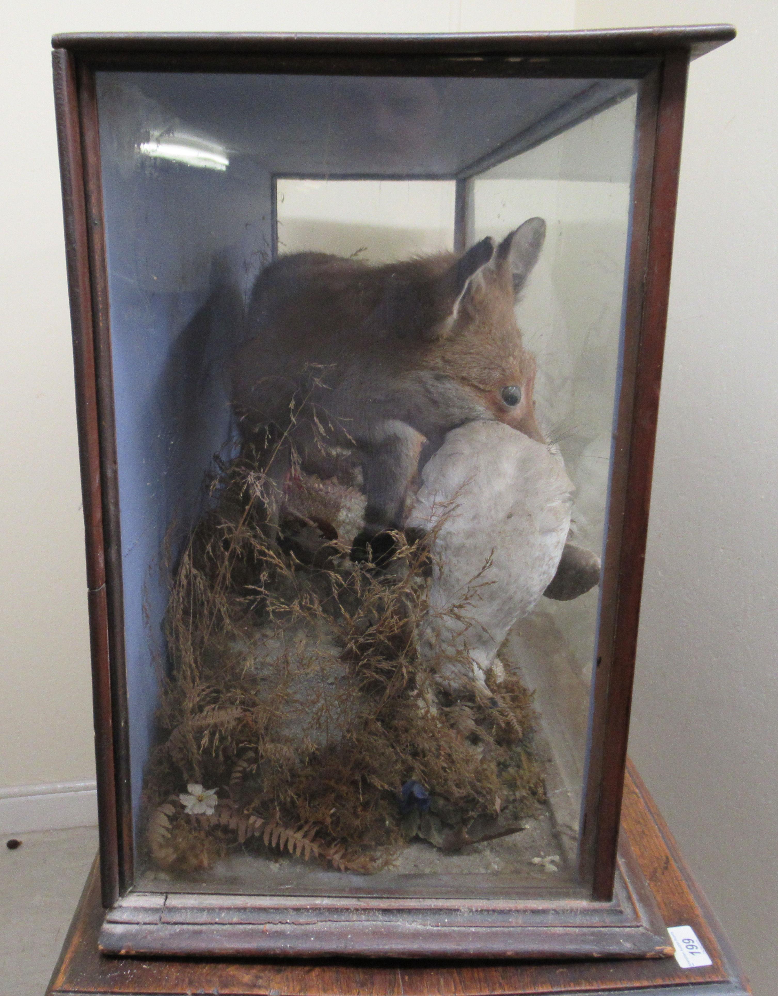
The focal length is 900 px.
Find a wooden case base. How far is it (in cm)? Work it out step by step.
Position in the image: (395, 924)
Edge pixels: (104, 928), (661, 924)
Apparent size = sqrt((661 - 104)^2 + (928 - 924)^2) = 557 px
Physical size ≈ 37.4 cm
Depth = focal length * physical size / apparent size = 900 * 37.4 / 557 = 60.4 cm
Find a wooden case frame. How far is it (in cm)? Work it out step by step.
Position in the image: (625, 548)
Edge pixels: (381, 952), (402, 39)
Apparent size = sqrt((402 - 381)^2 + (952 - 39)^2) = 913 px
Physical size ≈ 58.6 cm
Depth = focal length * physical size / apparent size = 900 * 58.6 / 913 = 57.8 cm
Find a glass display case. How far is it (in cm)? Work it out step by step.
Position in the image: (367, 479)
Edge pixels: (360, 953), (374, 40)
Apparent size = sqrt((374 - 360)^2 + (953 - 40)^2) = 913 px
Physical size ≈ 60.9 cm
Depth = focal length * physical size / apparent size = 900 * 60.9 / 913 = 60.0 cm
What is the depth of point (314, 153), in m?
0.57
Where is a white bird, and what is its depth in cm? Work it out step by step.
Position in the image: (488, 543)
Edge pixels: (458, 688), (508, 427)
Apparent size = sqrt((508 - 458)^2 + (688 - 427)^2) = 266 px
Physical size ≈ 18.1 cm
Depth = focal length * physical size / apparent size = 900 * 18.1 / 266 = 61.2 cm
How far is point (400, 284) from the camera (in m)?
0.58
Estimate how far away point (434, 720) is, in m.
0.63
